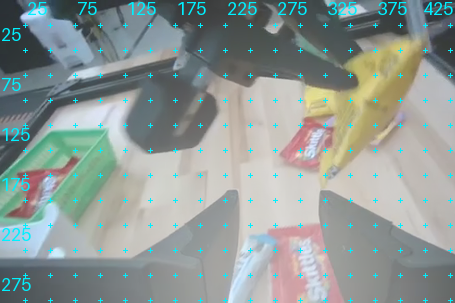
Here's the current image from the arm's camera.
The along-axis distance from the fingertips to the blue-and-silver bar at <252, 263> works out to 99 millimetres.
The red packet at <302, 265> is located 160 millimetres from the end effector's fingertips.
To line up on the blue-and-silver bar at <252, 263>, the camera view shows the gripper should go down.
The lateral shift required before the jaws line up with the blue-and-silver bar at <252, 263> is 13 millimetres left.
